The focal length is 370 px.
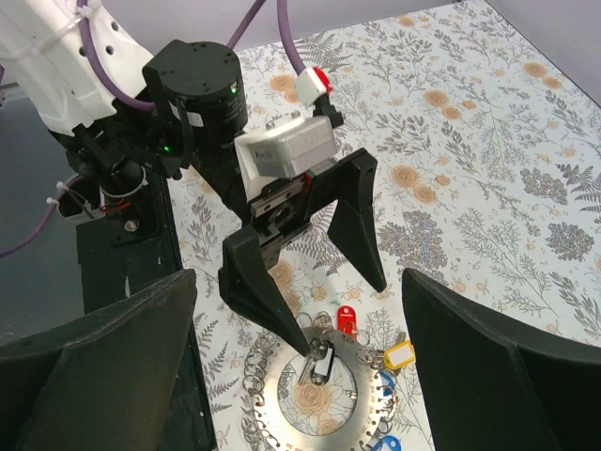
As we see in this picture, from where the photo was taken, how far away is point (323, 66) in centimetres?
67.2

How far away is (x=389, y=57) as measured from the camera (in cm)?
68.0

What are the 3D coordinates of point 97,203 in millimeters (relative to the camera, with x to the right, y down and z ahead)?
(-287, -37, 515)

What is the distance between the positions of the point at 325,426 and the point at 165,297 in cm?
33.2

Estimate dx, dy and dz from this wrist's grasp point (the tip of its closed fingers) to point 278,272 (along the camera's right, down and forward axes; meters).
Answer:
(-0.027, 0.035, 0.323)

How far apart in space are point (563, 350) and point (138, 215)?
52.1 cm

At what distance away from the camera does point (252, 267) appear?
24.8 cm

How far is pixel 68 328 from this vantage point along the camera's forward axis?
3.39 inches

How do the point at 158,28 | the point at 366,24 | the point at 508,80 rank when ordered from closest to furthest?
1. the point at 508,80
2. the point at 158,28
3. the point at 366,24

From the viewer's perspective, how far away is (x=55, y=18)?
0.863ft

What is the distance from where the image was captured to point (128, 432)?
0.091 metres

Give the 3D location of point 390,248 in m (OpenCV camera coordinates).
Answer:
(0.117, 0.025, 0.484)

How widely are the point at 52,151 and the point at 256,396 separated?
501mm

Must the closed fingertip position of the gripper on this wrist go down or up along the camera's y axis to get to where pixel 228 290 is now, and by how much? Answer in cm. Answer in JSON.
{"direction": "down", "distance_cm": 2.8}

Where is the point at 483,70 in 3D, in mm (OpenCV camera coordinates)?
(327, -285, 656)

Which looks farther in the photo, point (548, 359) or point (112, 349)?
point (112, 349)

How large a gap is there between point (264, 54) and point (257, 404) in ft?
1.969

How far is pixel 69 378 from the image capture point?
6.8 cm

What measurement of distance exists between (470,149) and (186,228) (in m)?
0.440

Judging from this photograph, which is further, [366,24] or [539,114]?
[366,24]

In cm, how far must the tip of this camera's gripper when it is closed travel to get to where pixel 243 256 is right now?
9.5

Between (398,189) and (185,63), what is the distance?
1.176ft

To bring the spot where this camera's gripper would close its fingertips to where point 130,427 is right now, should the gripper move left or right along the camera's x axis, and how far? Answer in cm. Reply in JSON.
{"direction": "left", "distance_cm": 4.2}

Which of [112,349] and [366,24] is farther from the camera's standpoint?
[366,24]

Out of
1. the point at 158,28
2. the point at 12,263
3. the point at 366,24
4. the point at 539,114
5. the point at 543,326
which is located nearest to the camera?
the point at 543,326

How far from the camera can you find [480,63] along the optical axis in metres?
0.666

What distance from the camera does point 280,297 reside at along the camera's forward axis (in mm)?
269
